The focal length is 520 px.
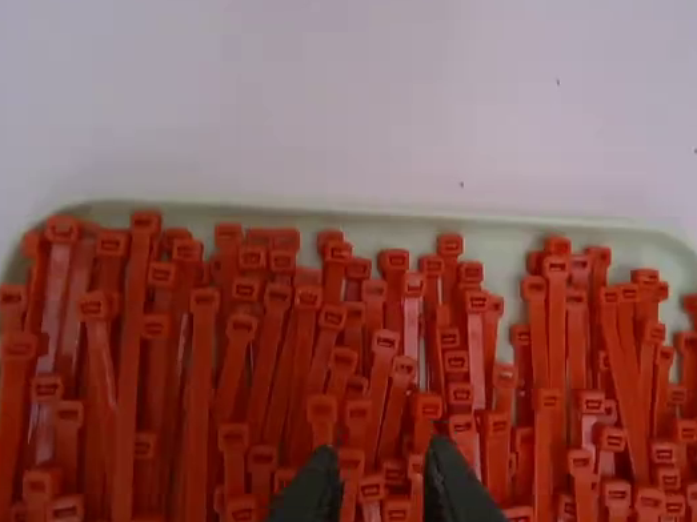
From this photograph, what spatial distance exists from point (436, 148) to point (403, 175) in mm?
19

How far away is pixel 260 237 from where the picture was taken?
0.185 m

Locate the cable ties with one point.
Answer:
(277, 354)

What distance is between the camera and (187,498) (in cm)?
15.7

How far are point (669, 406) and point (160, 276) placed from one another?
191 mm

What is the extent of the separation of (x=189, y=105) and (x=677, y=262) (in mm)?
201

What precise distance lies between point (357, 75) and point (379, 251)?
0.073m

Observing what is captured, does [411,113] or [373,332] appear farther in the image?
[411,113]

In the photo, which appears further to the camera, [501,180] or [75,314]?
[501,180]

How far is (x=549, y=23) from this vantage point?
0.750 ft

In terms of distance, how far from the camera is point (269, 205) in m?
0.185

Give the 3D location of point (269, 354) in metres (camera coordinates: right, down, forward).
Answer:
(-0.025, 0.031, 0.171)

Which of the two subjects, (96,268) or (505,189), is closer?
(96,268)

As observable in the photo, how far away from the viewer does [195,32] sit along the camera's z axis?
20.5 cm

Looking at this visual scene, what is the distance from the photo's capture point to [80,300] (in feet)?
0.537

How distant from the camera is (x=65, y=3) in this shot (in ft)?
0.661

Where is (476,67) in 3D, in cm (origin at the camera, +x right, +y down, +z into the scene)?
(5.4, -8.2, 21.9)

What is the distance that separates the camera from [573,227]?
0.199m
